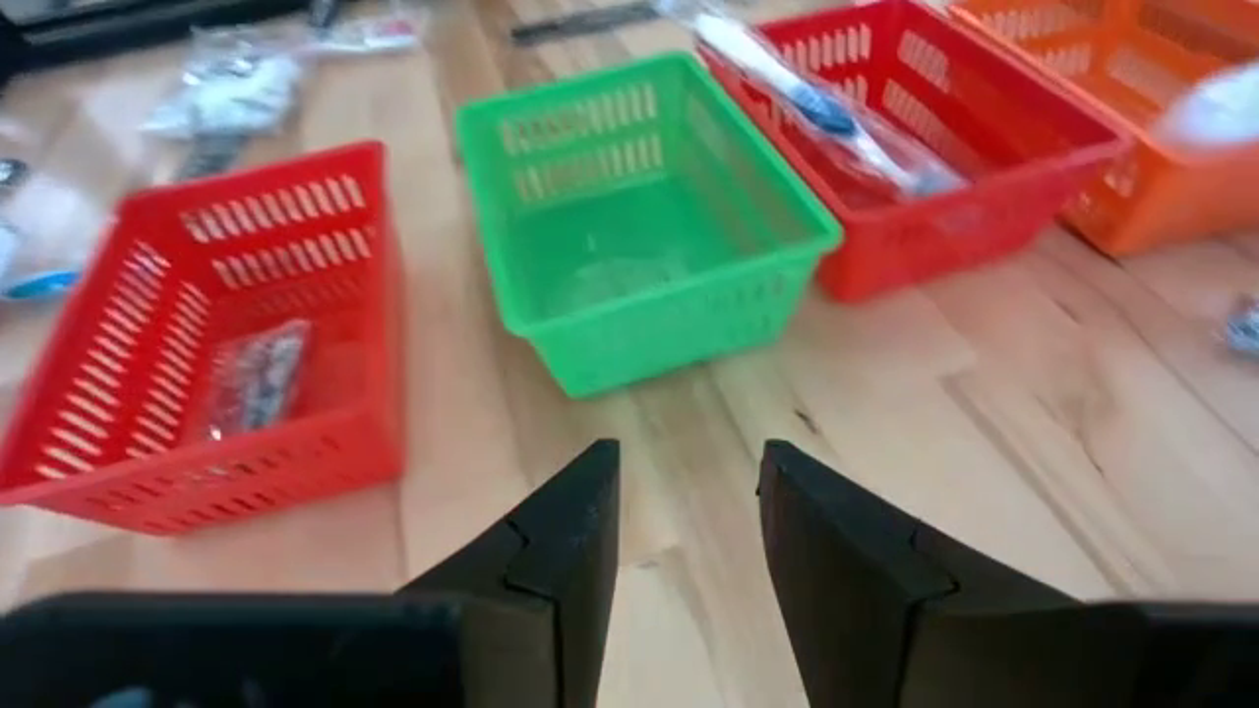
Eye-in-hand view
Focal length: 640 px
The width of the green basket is 11.2 cm.
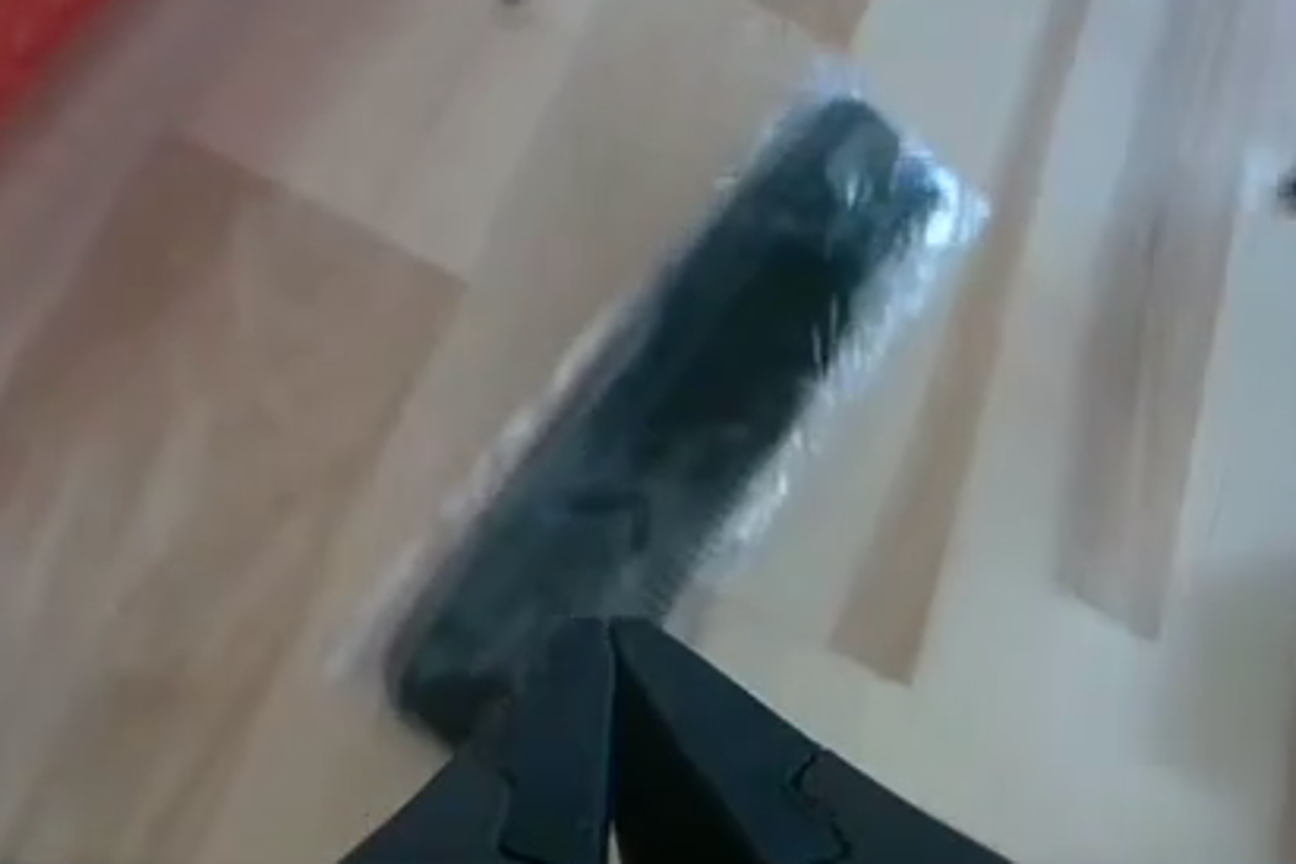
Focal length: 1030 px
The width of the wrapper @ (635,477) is 4.0 cm.
